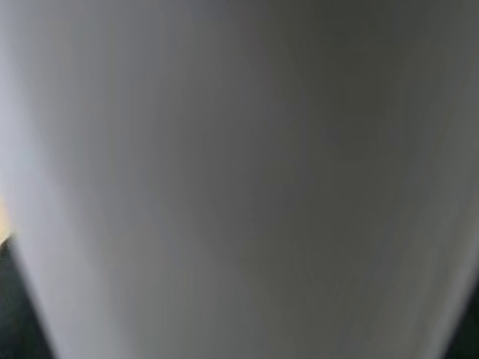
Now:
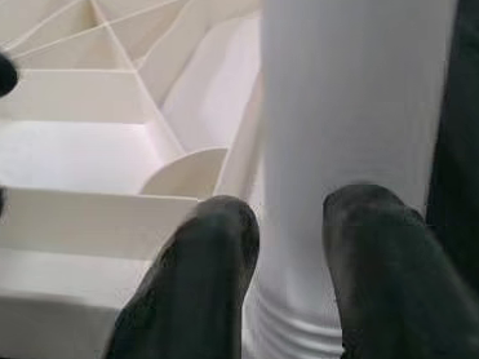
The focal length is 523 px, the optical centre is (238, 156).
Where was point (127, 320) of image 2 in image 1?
on the gripper
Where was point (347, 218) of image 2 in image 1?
on the gripper
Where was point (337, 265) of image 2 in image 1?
on the gripper
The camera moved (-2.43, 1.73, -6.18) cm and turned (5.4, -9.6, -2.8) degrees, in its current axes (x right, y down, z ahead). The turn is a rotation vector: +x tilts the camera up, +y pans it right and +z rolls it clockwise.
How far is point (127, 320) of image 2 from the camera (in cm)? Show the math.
Match in image 1: it moves with the camera, so can't triangulate
Depth: about 6.5 cm
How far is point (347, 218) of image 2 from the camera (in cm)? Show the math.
Match in image 1: it moves with the camera, so can't triangulate
Depth: about 8.9 cm
